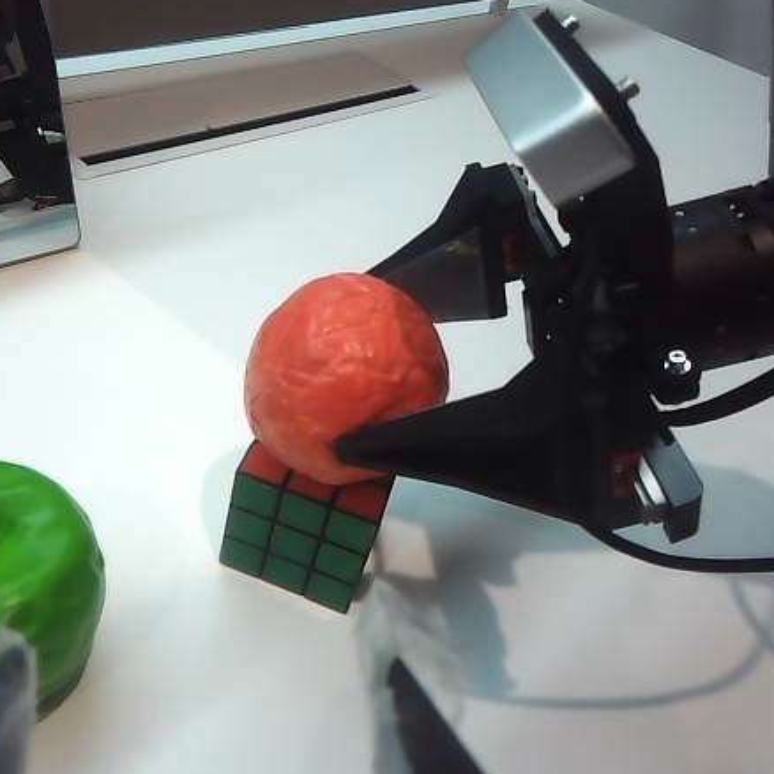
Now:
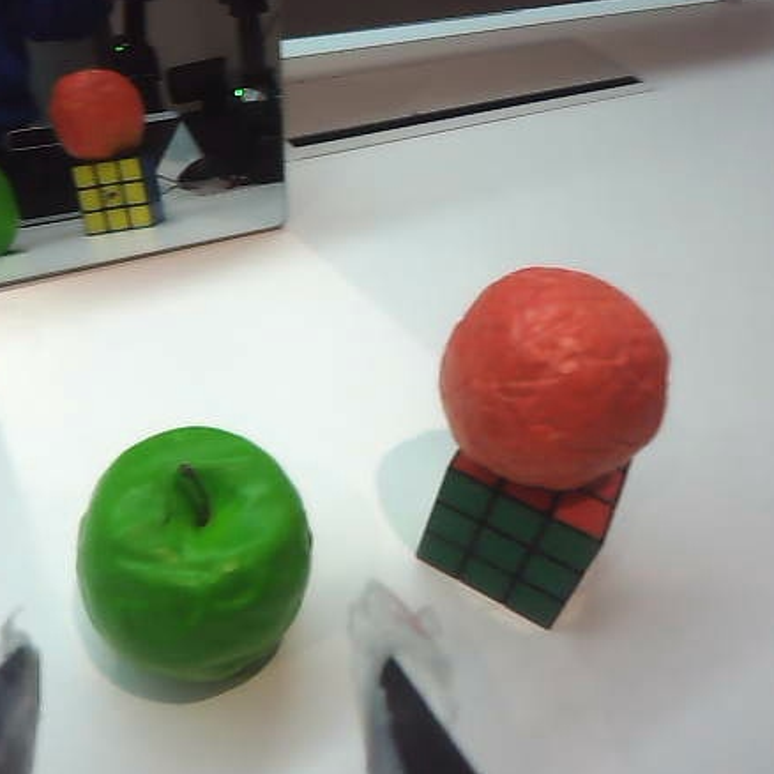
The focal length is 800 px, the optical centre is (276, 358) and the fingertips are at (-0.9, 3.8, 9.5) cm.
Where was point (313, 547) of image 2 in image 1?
[105, 569]
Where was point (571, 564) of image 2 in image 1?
[356, 549]
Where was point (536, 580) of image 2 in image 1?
[328, 569]
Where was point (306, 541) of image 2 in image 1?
[96, 564]
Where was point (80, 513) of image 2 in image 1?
out of view
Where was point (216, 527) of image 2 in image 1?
out of view
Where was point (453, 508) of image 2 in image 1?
[245, 509]
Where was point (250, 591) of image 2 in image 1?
[34, 623]
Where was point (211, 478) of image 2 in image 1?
out of view
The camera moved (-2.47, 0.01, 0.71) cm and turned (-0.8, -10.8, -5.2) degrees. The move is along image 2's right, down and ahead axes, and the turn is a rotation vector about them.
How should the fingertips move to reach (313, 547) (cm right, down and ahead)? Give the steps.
Same point in image 1: (105, 569)
Lens distortion: small
Corrected for the turn = (105, 569) rotated by (0.8, 10.8, 5.2) degrees = (241, 543)
Disparity in x = 241 − 313 = -72 px
Pixels from centre = 241 − 276 = -35 px
Depth = (focal length × move right − pixels from centre × move ahead) ÷ disparity = (800 × (-2.47) − (-35) × 0.71) ÷ (-72) = (-1976 − (-24.85)) ÷ (-72) = -1951.15 ÷ (-72) = 27.1 cm
Right of the camera = (x − centre x) × depth ÷ focal length = (313 − 276) × 27.1 ÷ 800 = 1.3 cm
Down from the camera = (y − centre y) × depth ÷ focal length = (547 − 358) × 27.1 ÷ 800 = 6.4 cm
Offset = (right, down, depth) − fingertips = (1.3, 6.4, 27.1) − (-0.9, 3.8, 9.5) = (2.2, 2.6, 17.6) cm
Between the fingers? no
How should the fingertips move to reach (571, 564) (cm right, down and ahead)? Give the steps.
Same point in image 1: (356, 549)
Lens distortion: small
Corrected for the turn = (356, 549) rotated by (0.8, 10.8, 5.2) degrees = (494, 557)
Disparity in x = 494 − 571 = -77 px
Pixels from centre = 494 − 276 = 218 px
Depth = (focal length × move right − pixels from centre × move ahead) ÷ disparity = (800 × (-2.47) − 218 × 0.71) ÷ (-77) = (-1976 − 154.78) ÷ (-77) = -2130.78 ÷ (-77) = 27.7 cm
Right of the camera = (x − centre x) × depth ÷ focal length = (571 − 276) × 27.7 ÷ 800 = 10.2 cm
Down from the camera = (y − centre y) × depth ÷ focal length = (564 − 358) × 27.7 ÷ 800 = 7.1 cm
Offset = (right, down, depth) − fingertips = (10.2, 7.1, 27.7) − (-0.9, 3.8, 9.5) = (11.1, 3.3, 18.2) cm
Between the fingers? no
